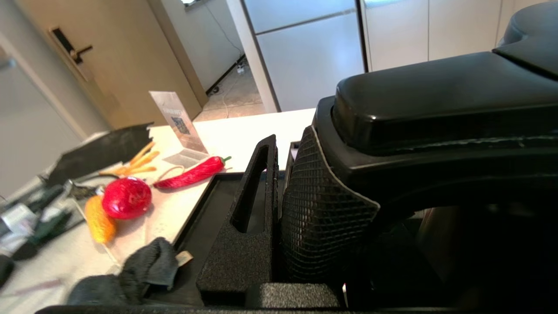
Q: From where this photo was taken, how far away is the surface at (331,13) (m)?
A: The photo places the surface at (331,13) at a depth of 1.57 metres.
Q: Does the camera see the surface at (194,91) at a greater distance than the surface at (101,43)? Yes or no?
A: yes
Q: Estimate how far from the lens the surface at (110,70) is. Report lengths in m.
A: Along the camera's viewing axis, the surface at (110,70) is 2.18 metres out.
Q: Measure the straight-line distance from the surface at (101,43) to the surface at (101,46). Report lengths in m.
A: The surface at (101,43) and the surface at (101,46) sit about 0.02 metres from each other.
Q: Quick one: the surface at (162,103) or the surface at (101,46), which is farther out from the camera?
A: Out of the surface at (101,46) and the surface at (162,103), the one further from the camera is the surface at (101,46).
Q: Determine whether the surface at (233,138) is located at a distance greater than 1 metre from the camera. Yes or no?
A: no
